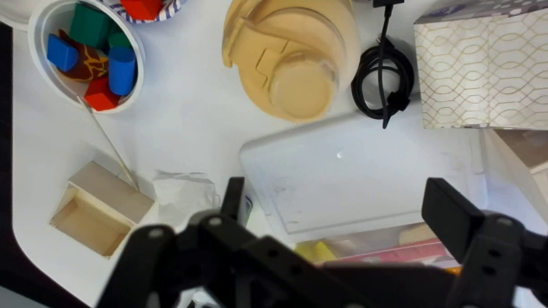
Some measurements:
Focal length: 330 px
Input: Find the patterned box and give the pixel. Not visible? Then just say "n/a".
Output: (489,70)
